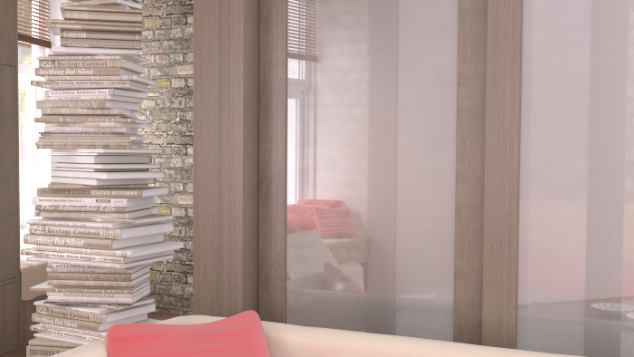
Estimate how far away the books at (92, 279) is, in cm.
383.4
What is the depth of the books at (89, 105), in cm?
385.7
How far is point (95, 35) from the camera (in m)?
3.835
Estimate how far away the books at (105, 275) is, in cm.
383.2
